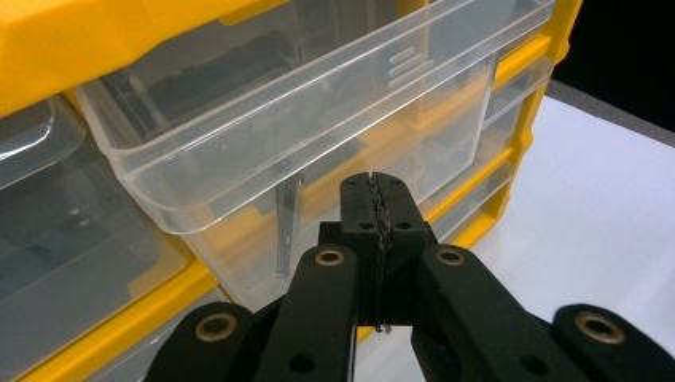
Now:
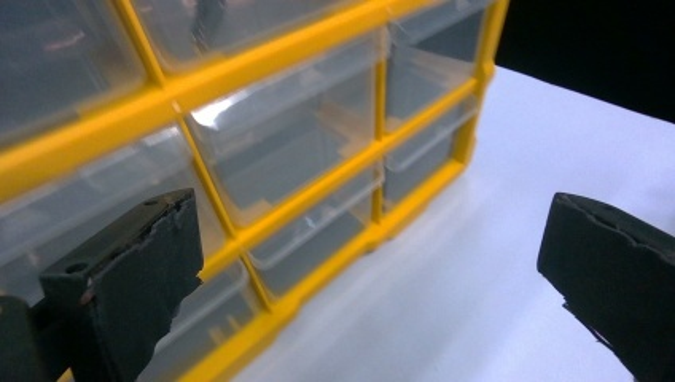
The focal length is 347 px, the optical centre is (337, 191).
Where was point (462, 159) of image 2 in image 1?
[494, 215]
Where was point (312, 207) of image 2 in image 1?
hidden
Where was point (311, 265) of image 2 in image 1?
hidden
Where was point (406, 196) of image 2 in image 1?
hidden
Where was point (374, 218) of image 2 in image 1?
hidden
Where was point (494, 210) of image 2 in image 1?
[525, 269]
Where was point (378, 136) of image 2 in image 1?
hidden
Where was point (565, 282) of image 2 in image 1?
on the gripper
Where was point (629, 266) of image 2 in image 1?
on the gripper
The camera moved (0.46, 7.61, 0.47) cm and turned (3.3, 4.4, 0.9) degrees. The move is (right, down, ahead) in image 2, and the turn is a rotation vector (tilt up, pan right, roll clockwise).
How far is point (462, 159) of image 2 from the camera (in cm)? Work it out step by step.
Same point in image 1: (494, 215)
Lens distortion: small
Without the rotation = (494, 215) rotated by (-3.3, -4.4, -0.9) degrees = (464, 232)
Parallax in y = 232 - 159 = 73 px
Pixels from centre = 232 - 191 = 41 px
Depth = (focal length * move down - pixels from centre * move ahead) / parallax = (347 * 7.61 - 41 * 0.47) / 73 = (2640.67 - 19.27) / 73 = 2621.4 / 73 = 35.9 cm
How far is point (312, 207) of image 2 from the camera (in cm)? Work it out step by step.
Same point in image 1: hidden, so can't triangulate
Depth: about 22.6 cm
